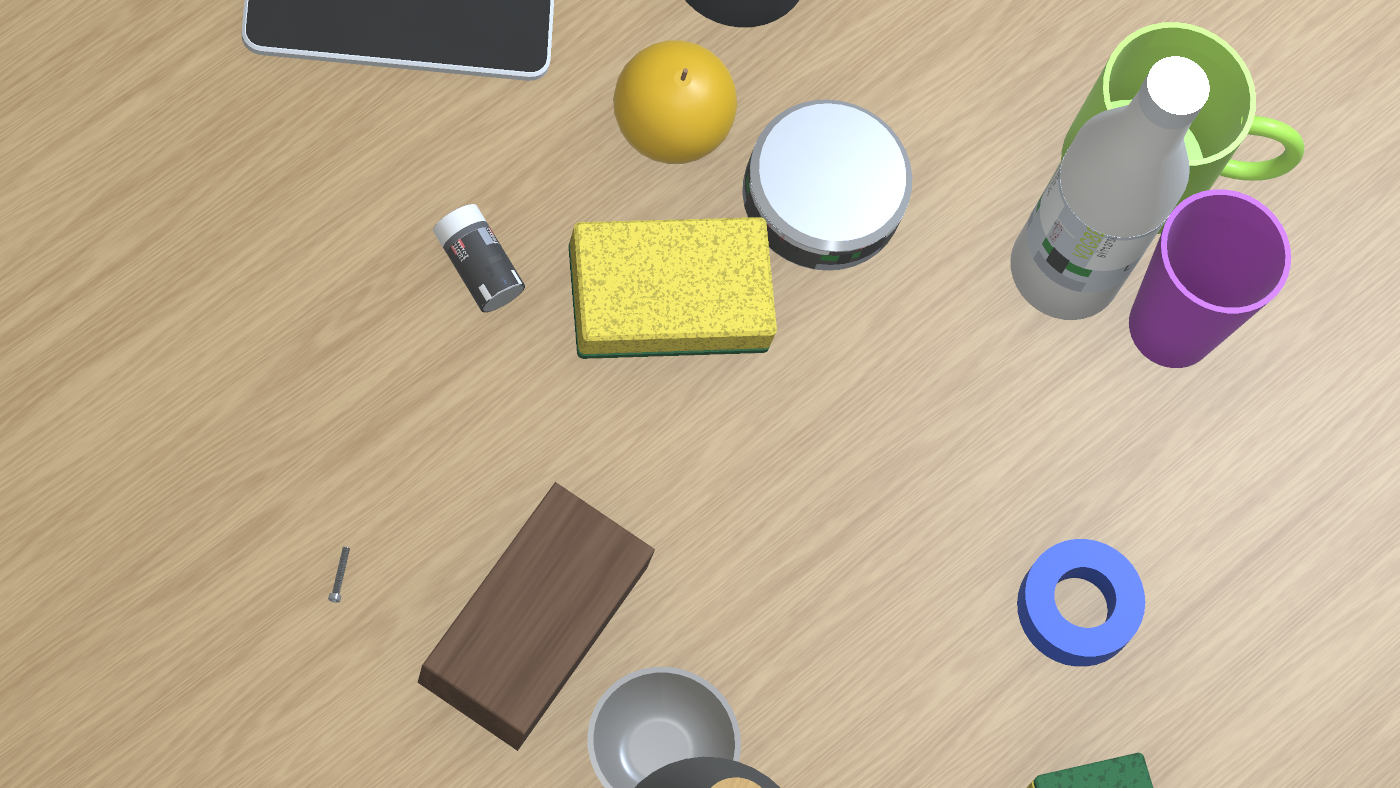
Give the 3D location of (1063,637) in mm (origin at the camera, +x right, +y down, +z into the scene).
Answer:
(182, 122, 1934)

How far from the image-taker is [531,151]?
2004 mm

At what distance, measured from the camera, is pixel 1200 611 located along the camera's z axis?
6.461ft

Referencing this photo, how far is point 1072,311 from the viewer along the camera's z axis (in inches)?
78.84

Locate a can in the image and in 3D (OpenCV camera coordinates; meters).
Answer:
[828,184], at (0.066, -0.108, 1.983)

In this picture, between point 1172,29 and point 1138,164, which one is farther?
point 1172,29

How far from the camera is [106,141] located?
6.472ft

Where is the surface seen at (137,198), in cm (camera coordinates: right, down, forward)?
(-28.7, -10.0, 196.5)

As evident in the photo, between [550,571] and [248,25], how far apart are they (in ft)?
1.107

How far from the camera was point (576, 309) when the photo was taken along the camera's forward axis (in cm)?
196.4

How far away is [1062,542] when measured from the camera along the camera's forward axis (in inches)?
76.81

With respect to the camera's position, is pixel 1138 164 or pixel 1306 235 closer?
pixel 1138 164

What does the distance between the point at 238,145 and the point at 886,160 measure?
0.334 m

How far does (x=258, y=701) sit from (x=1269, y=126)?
591 mm

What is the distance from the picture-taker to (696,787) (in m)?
1.619

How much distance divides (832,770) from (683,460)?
17.6 cm

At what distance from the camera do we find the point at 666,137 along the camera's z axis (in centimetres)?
196.8
